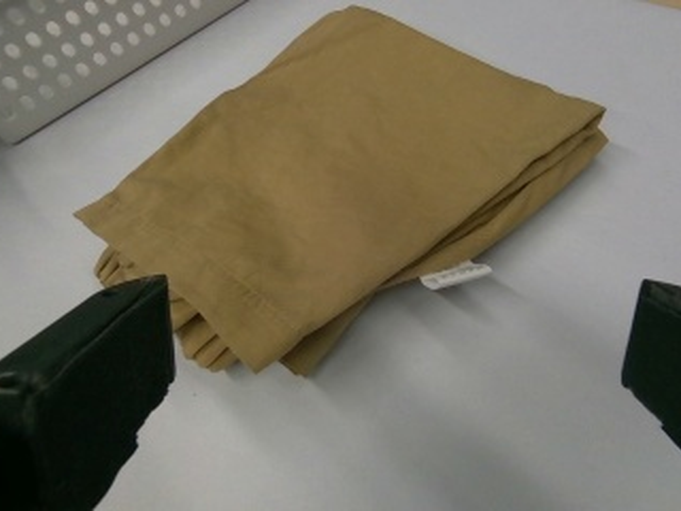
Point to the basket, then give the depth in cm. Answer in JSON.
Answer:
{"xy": [60, 54], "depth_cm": 32.9}

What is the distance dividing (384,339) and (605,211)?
0.402ft

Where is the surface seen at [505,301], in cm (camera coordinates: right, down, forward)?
(7.3, 2.0, 20.2)

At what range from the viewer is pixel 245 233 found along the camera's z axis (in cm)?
20.8

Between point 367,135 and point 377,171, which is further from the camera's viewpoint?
point 367,135

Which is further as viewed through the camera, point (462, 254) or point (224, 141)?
point (224, 141)

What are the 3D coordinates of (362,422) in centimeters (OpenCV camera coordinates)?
(0.9, 6.7, 18.6)

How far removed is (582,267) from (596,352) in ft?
0.133

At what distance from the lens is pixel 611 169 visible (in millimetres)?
231

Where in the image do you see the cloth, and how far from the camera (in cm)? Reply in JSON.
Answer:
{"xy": [347, 177], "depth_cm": 22.5}

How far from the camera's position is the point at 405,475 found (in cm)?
17.2

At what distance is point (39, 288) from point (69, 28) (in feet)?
0.618

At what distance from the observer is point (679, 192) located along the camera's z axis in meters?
0.214

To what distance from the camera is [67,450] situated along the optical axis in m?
0.061

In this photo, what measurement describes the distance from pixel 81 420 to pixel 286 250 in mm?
142

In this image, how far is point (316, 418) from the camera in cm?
19.1

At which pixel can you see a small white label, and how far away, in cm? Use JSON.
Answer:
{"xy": [454, 275], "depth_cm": 18.9}

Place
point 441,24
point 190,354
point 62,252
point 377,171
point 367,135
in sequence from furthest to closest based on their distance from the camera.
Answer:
point 441,24
point 62,252
point 367,135
point 377,171
point 190,354

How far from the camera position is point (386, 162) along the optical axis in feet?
0.750

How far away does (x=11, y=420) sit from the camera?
5.6 centimetres
